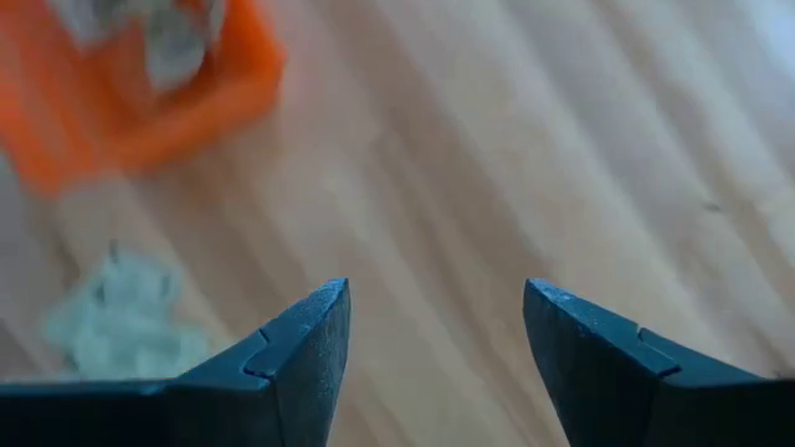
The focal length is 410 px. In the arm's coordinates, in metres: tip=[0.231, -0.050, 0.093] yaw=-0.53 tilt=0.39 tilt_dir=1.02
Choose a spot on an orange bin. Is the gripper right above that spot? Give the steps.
Orange bin: pixel (90, 124)
Going straight down, the gripper lands at: (421, 265)
Offset right in the image ≈ -0.162 m
Offset up in the image ≈ 0.069 m
Image right, in the arm's axes = (cos(yaw), sin(yaw)) = (cos(-0.53), sin(-0.53)) = (0.863, -0.506)
Image up, in the arm's axes = (-sin(yaw), cos(yaw)) = (0.506, 0.863)
Move = offset right * image right + offset up * image up = -0.162 * (0.863, -0.506) + 0.069 * (0.506, 0.863) = (-0.105, 0.142) m
New position = tip + move = (0.231, -0.050) + (-0.105, 0.142) = (0.126, 0.092) m
Distance to move = sqrt((-0.105)^2 + 0.142^2) = 0.177 m
Lined up (within 0.02 m)? 0.177 >= 0.02, so no
